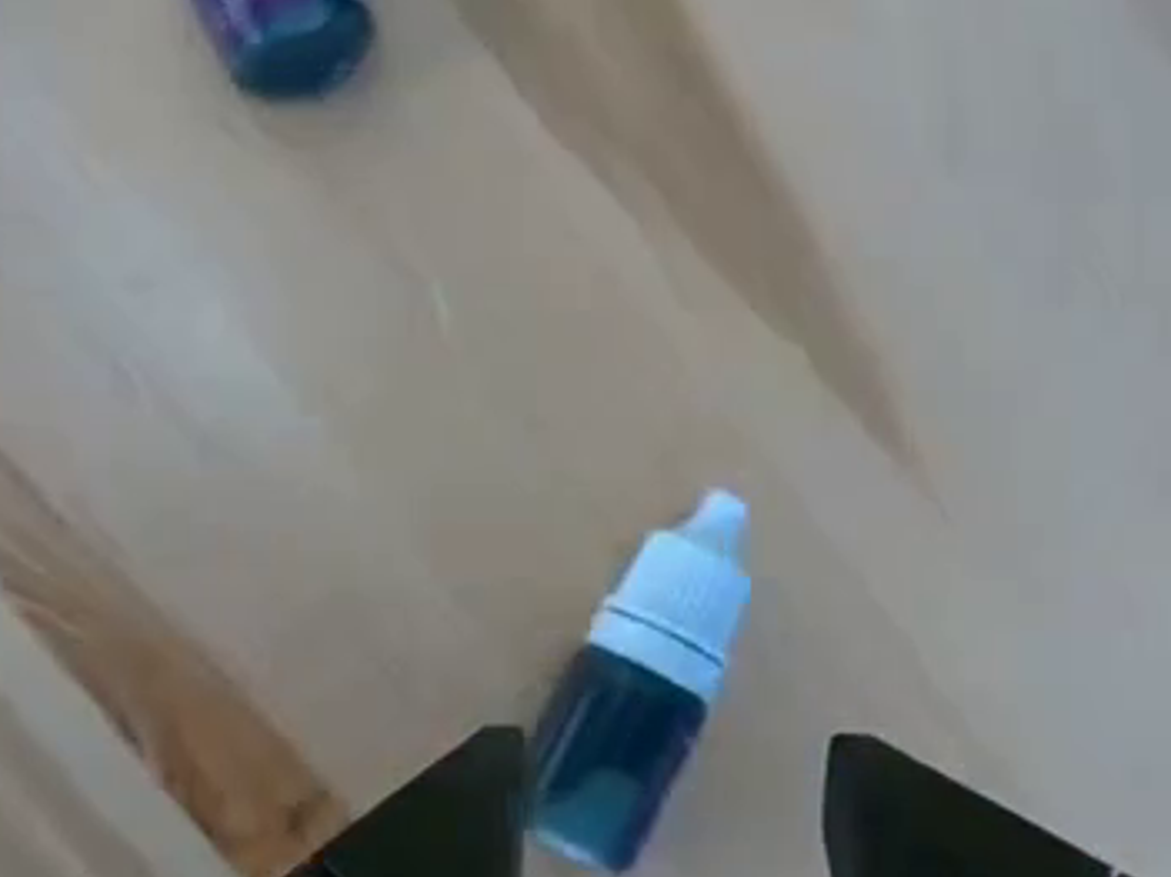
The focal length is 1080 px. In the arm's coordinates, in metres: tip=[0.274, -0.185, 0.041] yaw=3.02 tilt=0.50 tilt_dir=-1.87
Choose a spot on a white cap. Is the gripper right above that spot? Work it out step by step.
White cap: pixel (678, 595)
Going straight down, the gripper lands at: (650, 782)
Offset right in the image ≈ 0.004 m
Offset up in the image ≈ 0.026 m
Image right, in the arm's axes = (cos(yaw), sin(yaw)) = (cos(3.02), sin(3.02)) = (-0.993, 0.121)
Image up, in the arm's axes = (-sin(yaw), cos(yaw)) = (-0.121, -0.993)
Move = offset right × image right + offset up × image up = 0.004 × (-0.993, 0.121) + 0.026 × (-0.121, -0.993) = (-0.007, -0.025) m
New position = tip + move = (0.274, -0.185) + (-0.007, -0.025) = (0.267, -0.210) m
Length of the move = √((-0.007)² + (-0.025)²) = 0.026 m
Lined up (within 0.02 m)? 0.026 ≥ 0.02, so no
